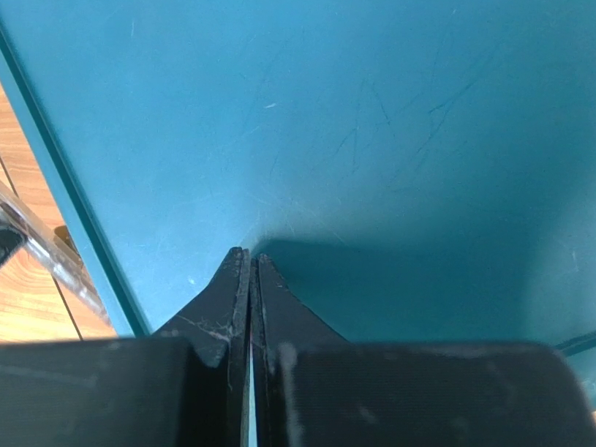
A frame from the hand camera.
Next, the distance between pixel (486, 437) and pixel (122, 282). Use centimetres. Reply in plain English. It's about 15.9 cm.
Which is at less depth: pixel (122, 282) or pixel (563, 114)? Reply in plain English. Pixel (563, 114) is nearer.
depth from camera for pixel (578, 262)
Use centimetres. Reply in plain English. 12.1 cm, roughly.
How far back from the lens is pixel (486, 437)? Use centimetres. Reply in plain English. It's about 3.2 cm away.
